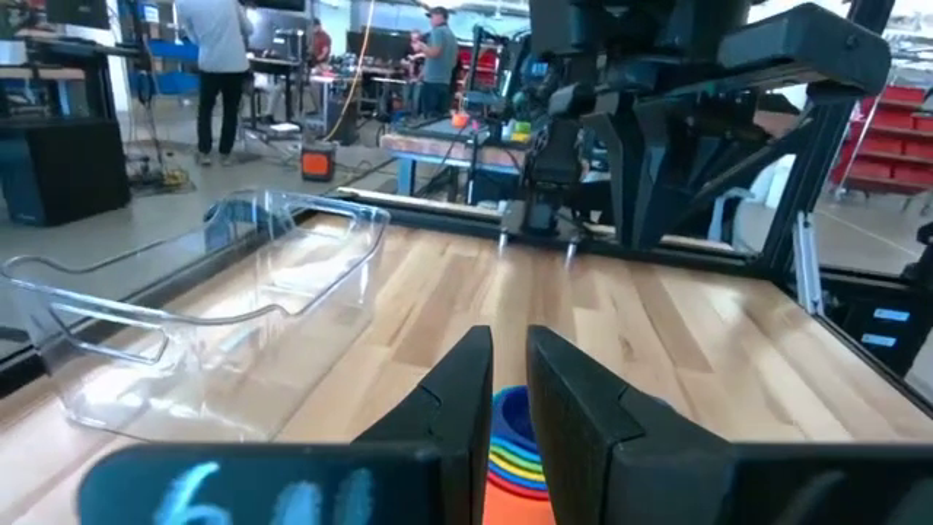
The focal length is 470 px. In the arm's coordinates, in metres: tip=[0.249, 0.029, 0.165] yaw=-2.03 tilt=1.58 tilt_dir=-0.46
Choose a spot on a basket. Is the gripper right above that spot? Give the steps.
Basket: pixel (215, 388)
Where the gripper would land: below the image
Error right in the image ≈ -0.189 m
Error up in the image ≈ 0.209 m
Image right, in the arm's axes = (cos(yaw), sin(yaw)) = (cos(-2.03), sin(-2.03)) = (-0.443, -0.896)
Image up, in the arm's axes = (-sin(yaw), cos(yaw)) = (0.896, -0.443)
Move = error right × image right + error up × image up = -0.189 × (-0.443, -0.896) + 0.209 × (0.896, -0.443) = (0.271, 0.077) m
New position = tip + move = (0.249, 0.029) + (0.271, 0.077) = (0.520, 0.106) m
Distance to move = √(0.271² + 0.077²) = 0.282 m
Lined up (within 0.02 m)? 0.282 ≥ 0.02, so no
